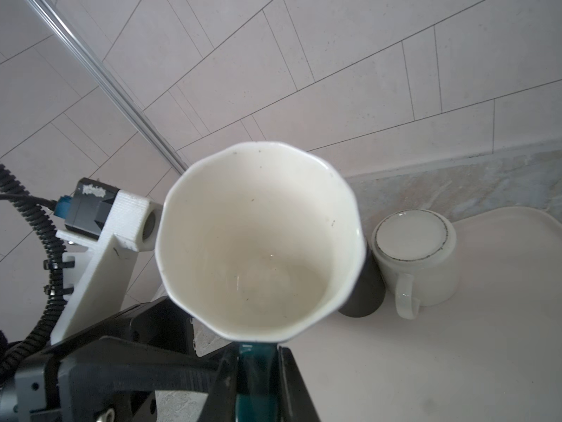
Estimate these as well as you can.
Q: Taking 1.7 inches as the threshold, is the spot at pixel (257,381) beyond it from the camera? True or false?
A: true
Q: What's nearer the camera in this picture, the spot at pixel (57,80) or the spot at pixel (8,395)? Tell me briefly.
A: Going with the spot at pixel (8,395).
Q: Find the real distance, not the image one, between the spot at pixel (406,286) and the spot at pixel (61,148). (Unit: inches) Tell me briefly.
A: About 29.7 inches, straight-line.
